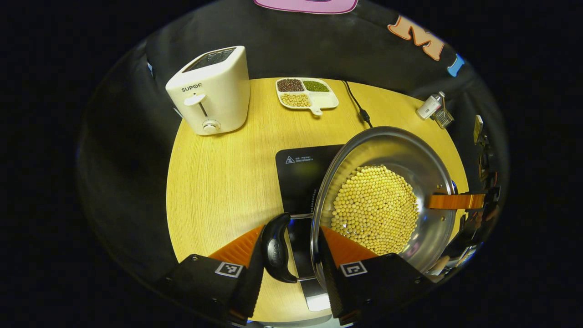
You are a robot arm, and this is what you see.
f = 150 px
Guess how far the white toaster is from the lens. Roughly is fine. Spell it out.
eighteen centimetres
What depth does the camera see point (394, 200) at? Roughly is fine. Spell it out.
eighteen centimetres
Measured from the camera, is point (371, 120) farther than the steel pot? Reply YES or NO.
YES
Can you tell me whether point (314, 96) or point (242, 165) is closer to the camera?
point (242, 165)
